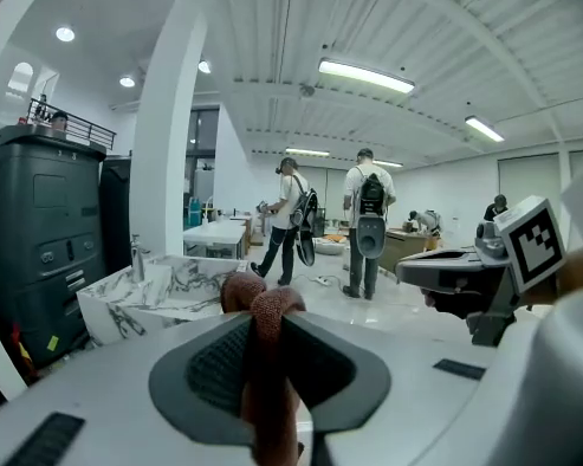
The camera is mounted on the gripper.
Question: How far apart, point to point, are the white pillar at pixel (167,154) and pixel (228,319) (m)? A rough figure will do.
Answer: ~1.0 meters

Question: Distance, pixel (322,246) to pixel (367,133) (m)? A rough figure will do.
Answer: Around 2.9 meters, point to point.

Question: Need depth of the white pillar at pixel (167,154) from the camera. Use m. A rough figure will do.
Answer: 0.7 meters from the camera.

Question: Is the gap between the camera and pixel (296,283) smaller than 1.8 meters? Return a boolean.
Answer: false

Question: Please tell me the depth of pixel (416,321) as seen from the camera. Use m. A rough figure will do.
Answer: Its depth is about 1.6 meters.

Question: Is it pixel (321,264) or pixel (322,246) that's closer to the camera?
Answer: Pixel (321,264), I think.

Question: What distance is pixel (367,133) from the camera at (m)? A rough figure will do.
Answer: About 3.8 meters from the camera.

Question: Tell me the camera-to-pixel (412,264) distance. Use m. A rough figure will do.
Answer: Around 0.2 meters.

